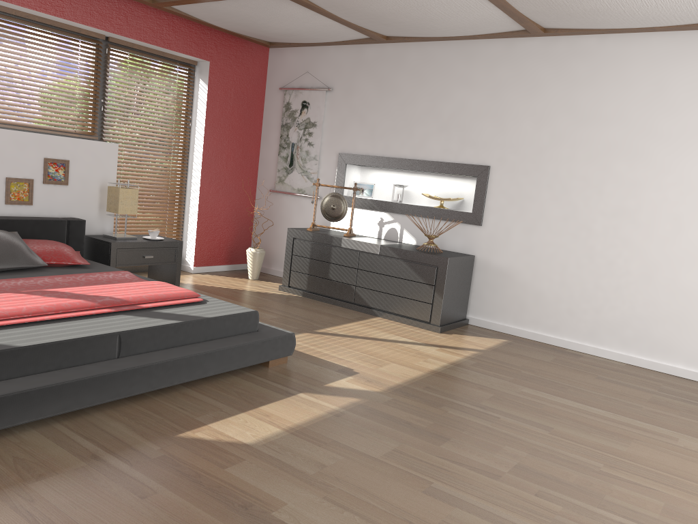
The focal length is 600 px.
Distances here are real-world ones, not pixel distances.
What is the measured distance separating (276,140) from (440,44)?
207 cm

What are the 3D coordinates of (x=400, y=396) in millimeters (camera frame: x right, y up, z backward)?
(279, -727, -3280)

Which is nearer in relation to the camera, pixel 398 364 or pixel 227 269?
pixel 398 364

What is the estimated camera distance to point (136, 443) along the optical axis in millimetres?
2400

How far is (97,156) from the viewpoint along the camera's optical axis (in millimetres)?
5022

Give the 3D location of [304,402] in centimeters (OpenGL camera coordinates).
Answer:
(-22, -70, -303)

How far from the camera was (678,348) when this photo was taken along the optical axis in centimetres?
434

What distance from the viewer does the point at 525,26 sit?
4382mm

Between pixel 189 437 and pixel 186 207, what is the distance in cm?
404

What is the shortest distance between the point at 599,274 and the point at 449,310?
1.18 meters

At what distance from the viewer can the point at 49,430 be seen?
7.94 ft

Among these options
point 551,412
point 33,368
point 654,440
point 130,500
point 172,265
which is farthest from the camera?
point 172,265

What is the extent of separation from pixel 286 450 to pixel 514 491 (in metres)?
0.92

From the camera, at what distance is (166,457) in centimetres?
231

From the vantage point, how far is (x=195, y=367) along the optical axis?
9.84 feet

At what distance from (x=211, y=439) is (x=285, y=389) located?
714 millimetres

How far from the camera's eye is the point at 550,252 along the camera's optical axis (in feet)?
15.9

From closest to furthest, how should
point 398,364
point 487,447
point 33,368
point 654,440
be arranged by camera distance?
point 33,368 < point 487,447 < point 654,440 < point 398,364

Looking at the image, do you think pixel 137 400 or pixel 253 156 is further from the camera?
pixel 253 156

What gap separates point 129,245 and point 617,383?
378 cm

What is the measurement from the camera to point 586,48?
4.62 meters

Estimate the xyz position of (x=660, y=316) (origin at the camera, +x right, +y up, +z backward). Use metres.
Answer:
(2.27, -0.40, -4.40)

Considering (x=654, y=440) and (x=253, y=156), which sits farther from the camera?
(x=253, y=156)
